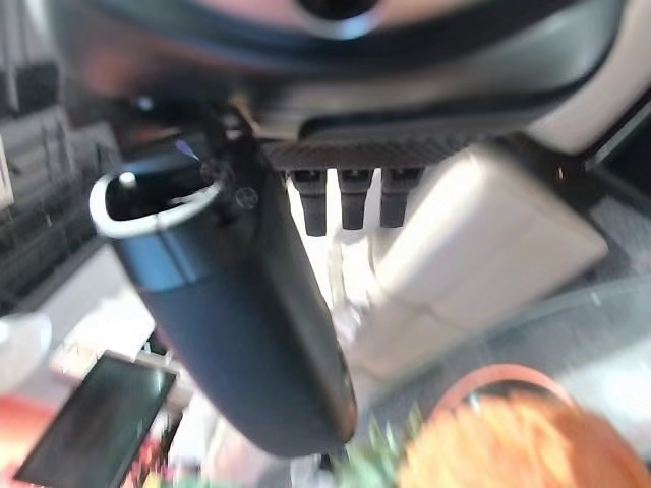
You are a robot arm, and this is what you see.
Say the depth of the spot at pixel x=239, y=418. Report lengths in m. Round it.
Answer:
0.07 metres from the camera.
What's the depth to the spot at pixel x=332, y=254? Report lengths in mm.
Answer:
Its depth is about 846 millimetres.
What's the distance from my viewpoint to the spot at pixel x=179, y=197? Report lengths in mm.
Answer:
Its depth is about 55 millimetres.
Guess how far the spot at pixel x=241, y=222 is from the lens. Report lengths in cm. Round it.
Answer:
Roughly 5 centimetres.
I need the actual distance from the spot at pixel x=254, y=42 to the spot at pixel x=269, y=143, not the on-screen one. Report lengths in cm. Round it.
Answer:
2 centimetres
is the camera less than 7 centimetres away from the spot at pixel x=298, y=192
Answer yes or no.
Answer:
No.
